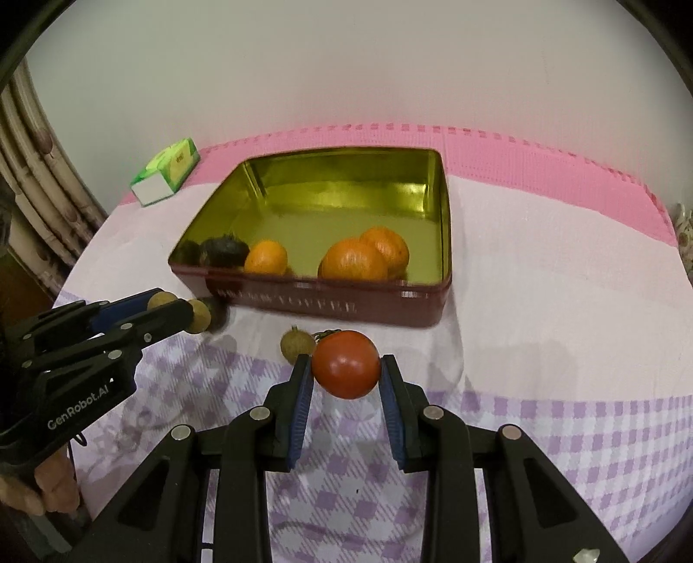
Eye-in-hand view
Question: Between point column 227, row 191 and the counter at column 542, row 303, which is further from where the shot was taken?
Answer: point column 227, row 191

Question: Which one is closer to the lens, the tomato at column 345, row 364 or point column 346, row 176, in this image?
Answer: the tomato at column 345, row 364

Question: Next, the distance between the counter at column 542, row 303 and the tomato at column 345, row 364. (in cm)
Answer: about 17.9 centimeters

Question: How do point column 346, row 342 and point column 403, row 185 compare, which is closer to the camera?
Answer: point column 346, row 342

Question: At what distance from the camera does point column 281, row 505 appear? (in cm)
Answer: about 13.0 centimeters

